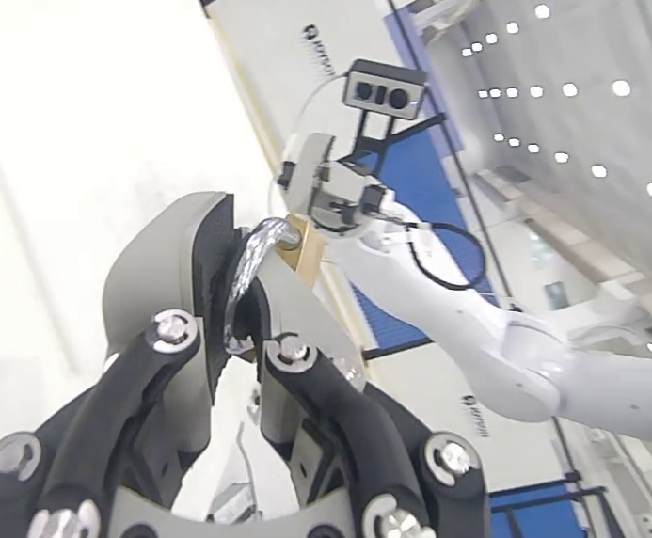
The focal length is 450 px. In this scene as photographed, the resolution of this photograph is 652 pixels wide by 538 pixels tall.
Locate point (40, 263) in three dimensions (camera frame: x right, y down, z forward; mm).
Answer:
(-157, -2, 225)

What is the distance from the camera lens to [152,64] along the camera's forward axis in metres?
0.430

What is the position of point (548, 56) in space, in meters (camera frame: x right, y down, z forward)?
(2.803, -2.683, 5.964)

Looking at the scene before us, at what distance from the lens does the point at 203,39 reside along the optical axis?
61.0 centimetres

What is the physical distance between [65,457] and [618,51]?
6.213 m

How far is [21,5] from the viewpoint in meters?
0.261

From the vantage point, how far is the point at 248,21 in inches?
109.47

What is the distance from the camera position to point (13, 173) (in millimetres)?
221

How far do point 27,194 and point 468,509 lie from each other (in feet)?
0.841

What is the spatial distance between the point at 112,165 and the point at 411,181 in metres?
2.866

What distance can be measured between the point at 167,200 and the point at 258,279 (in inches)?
11.86

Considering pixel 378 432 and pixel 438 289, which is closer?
pixel 378 432

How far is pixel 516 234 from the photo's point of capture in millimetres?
6704

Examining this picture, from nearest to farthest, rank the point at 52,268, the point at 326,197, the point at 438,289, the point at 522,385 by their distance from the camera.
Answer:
the point at 52,268, the point at 326,197, the point at 438,289, the point at 522,385

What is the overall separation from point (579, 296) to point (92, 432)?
24.599ft

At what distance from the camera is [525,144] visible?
22.774 ft

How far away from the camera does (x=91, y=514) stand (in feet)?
0.187

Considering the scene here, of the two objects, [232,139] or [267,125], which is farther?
[267,125]

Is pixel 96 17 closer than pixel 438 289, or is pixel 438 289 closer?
pixel 96 17

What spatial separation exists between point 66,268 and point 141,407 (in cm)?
20.9

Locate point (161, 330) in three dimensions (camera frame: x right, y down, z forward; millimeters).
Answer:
(-31, 12, 84)

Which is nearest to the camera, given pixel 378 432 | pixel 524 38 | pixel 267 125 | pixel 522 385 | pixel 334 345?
pixel 378 432

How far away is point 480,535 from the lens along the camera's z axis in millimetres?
74
